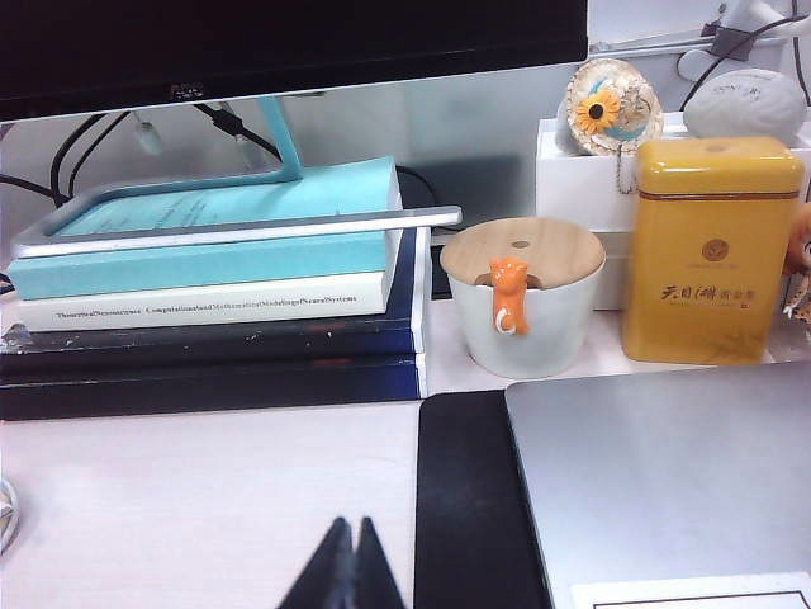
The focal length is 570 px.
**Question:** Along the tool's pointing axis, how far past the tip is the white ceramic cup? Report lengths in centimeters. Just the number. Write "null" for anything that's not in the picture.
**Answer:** 23.4

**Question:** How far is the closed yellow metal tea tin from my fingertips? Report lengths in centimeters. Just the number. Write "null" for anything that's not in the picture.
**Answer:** 31.3

